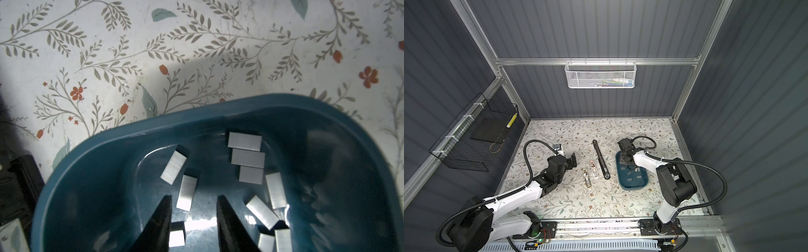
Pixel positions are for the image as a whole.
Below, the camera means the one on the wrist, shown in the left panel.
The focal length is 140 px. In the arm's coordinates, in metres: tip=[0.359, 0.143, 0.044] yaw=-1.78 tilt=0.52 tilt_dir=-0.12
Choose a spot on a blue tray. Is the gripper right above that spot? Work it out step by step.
Blue tray: pixel (153, 129)
Spot straight below the gripper: (195, 187)
Offset right in the image ≈ -0.016 m
Offset up in the image ≈ 0.047 m
Image right, in the arm's axes = (cos(yaw), sin(yaw)) = (cos(-1.78), sin(-1.78)) = (-0.208, -0.978)
Image up, in the arm's axes = (-sin(yaw), cos(yaw)) = (0.978, -0.208)
Move = offset right · image right + offset up · image up = -0.016 · (-0.208, -0.978) + 0.047 · (0.978, -0.208) = (0.049, 0.006) m
Target = tip + move = (0.359, 0.143) + (0.049, 0.006) = (0.408, 0.149) m
Distance to move = √(0.049² + 0.006²) = 0.049 m
Lined up (within 0.02 m)? 0.049 ≥ 0.02, so no
